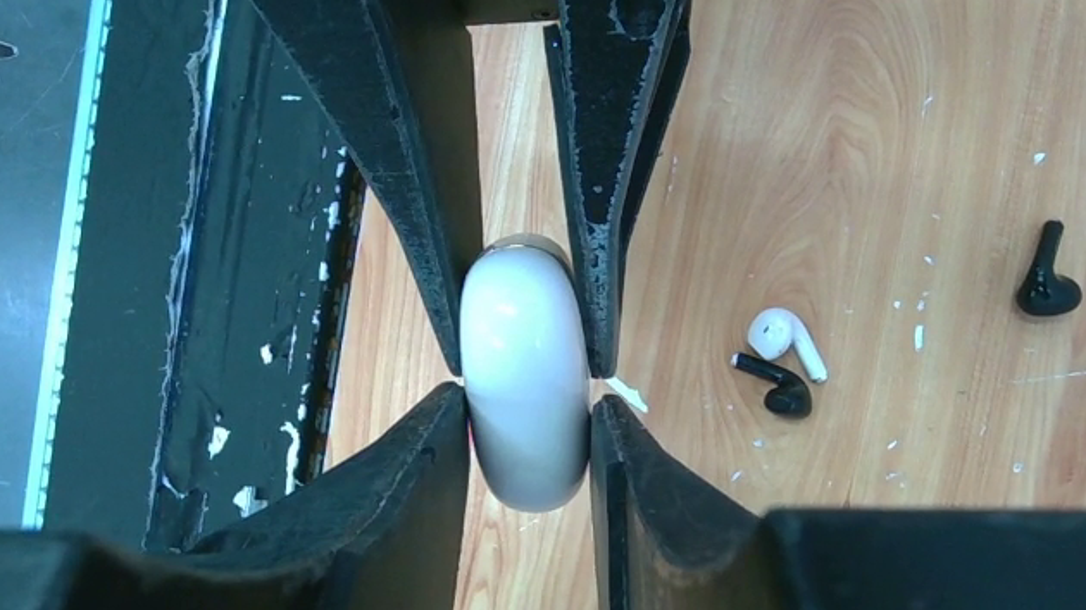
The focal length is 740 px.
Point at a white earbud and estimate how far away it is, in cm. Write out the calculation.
Position in the image: (776, 329)
Edge pixels: (751, 322), (820, 355)
Span in pixels = √((820 - 751)² + (355 - 322)²) = 76 px
Physical span ≈ 2.7 cm
Distance = focal length × physical span / span in pixels = 740 × 2.7 / 76 = 26.3 cm
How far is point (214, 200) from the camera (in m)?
0.31
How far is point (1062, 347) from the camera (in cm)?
24.3
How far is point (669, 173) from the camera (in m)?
0.27
